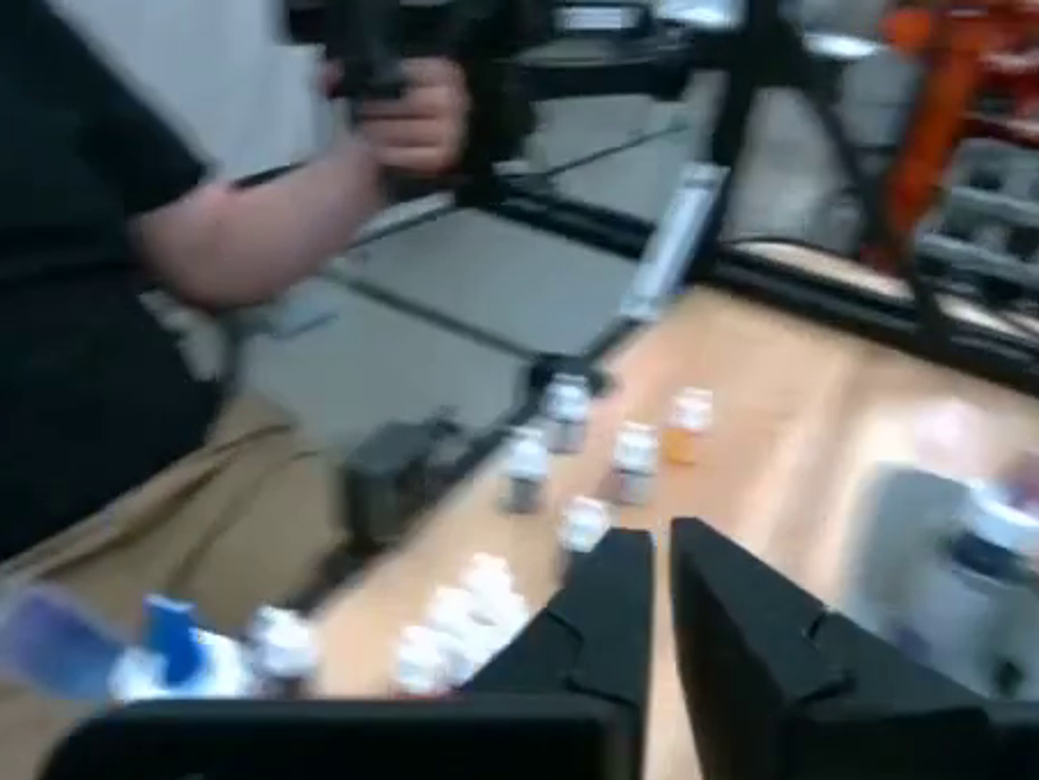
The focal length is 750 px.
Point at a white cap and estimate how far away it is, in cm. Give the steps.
Location: (286, 643)
Edges: (254, 643), (316, 643)
Size in pixels = 316 − 254 = 62 px
Actual size ≈ 2.2 cm
Depth = focal length × actual size / size in pixels = 750 × 2.2 / 62 = 26.6 cm
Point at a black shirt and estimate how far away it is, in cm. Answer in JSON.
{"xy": [28, 401], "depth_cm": 53.5}
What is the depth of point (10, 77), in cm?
54.6
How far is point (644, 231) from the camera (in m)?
0.730
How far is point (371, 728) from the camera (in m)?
0.036
